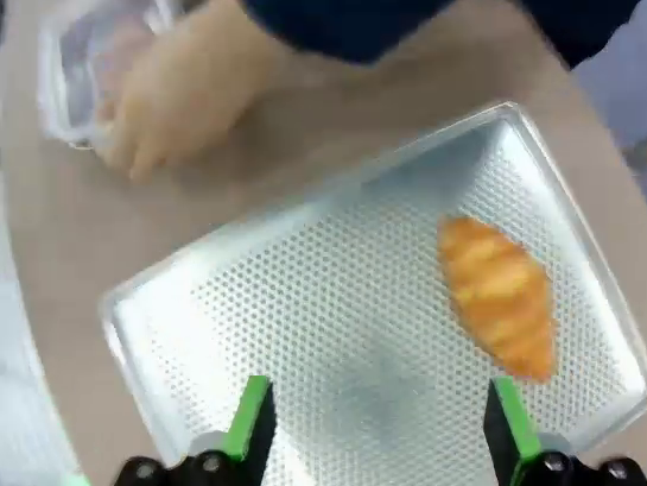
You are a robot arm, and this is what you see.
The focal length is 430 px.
Determine whether the bread at <499, 295> is narrower than 10 cm.
Answer: yes
How long do you think the bread at <499, 295> is in centimeters? No need to be exact.
Answer: 13 cm
Along the viewing direction, how far away is the tray at <332, 321> in centimeters? No need to be exact.
Answer: 33 cm
Please compute the straight-line distance between the tray at <332, 321> and the bread at <499, 295>. (in centimeters) No need to be exact.
Answer: 13 cm
